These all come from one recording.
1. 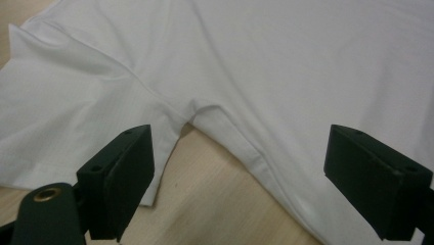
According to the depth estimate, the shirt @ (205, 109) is 158 mm from the camera.
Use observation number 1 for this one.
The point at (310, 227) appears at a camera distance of 128 mm.
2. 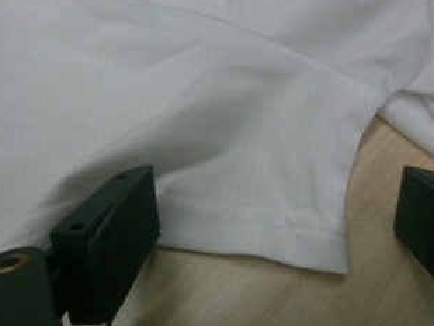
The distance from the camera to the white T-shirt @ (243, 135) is 108 mm.
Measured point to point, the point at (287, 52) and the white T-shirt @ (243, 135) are 44 mm apart.
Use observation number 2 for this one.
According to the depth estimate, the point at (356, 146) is 98 mm from the camera.
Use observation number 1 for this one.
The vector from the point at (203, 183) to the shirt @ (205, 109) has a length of 51 mm.
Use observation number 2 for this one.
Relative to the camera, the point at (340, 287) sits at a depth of 92 mm.
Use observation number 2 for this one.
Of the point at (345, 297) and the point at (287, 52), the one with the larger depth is the point at (287, 52).
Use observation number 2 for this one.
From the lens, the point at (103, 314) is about 65 mm away.
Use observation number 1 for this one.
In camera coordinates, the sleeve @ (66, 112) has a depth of 168 mm.
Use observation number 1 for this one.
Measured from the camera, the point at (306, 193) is 139 mm away.
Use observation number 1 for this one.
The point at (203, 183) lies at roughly 143 mm from the camera.
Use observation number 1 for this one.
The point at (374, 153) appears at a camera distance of 71 mm.
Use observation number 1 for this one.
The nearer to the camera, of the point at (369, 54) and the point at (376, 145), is the point at (376, 145).
